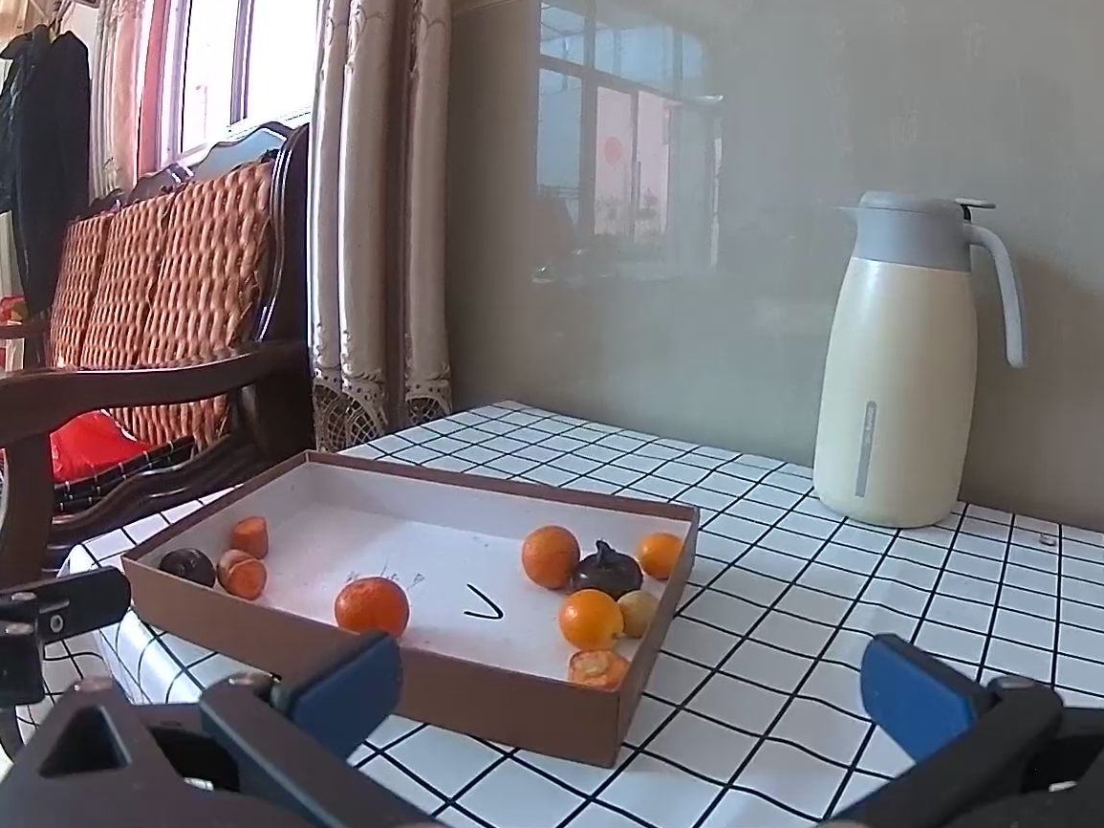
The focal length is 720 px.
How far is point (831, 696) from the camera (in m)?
0.370
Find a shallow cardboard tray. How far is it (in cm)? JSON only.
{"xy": [446, 534], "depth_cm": 53.0}
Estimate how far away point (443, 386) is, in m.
0.929
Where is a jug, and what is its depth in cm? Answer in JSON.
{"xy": [898, 392], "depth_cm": 54.2}
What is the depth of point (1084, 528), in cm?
59.4
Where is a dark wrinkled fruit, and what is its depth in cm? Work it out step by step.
Location: (611, 573)
Edge pixels: (578, 564), (642, 576)
Apparent size = √((642 - 578)² + (576 - 564)²) = 65 px
Real size ≈ 4.1 cm
Depth = focal length · real size / apparent size = 720 · 4.1 / 65 = 45.4 cm
